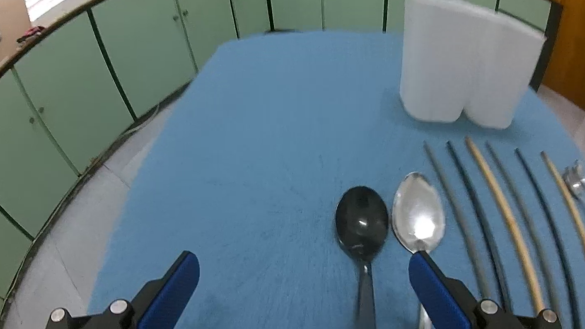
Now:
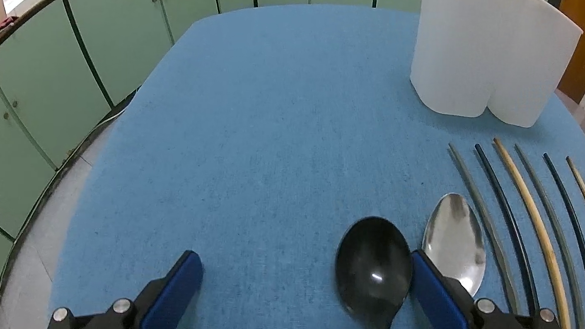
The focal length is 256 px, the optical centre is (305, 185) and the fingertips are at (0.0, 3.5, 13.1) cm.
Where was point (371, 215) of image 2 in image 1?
[358, 186]
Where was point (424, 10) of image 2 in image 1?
[407, 40]
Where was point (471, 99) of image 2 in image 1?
[448, 107]
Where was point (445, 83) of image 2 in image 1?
[425, 95]
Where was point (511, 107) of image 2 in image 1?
[484, 112]
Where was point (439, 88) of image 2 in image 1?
[420, 99]
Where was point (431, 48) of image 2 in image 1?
[412, 69]
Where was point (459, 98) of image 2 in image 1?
[437, 106]
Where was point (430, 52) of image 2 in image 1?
[412, 72]
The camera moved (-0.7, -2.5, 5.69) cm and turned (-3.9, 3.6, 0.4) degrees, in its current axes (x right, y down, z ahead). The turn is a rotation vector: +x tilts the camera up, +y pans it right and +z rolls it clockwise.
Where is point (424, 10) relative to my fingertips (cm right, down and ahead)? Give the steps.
Same point in image 1: (407, 40)
Lens distortion: too large to triangulate
Depth ≈ 14.1 cm
Right of the camera ≈ 8.8 cm
Down from the camera ≈ -12.9 cm
Offset = (right, down, depth) - fingertips = (8.8, -12.9, 14.1) - (0.0, 3.5, 13.1) = (8.8, -16.4, 1.0) cm
Is that point where the fingertips would close? no
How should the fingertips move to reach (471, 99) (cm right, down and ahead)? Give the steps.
Same point in image 1: (448, 107)
Lens distortion: too large to triangulate
Depth ≈ 16.4 cm
Right of the camera ≈ 13.2 cm
Down from the camera ≈ -6.9 cm
Offset = (right, down, depth) - fingertips = (13.2, -6.9, 16.4) - (0.0, 3.5, 13.1) = (13.2, -10.4, 3.3) cm
Is that point where the fingertips would close? no
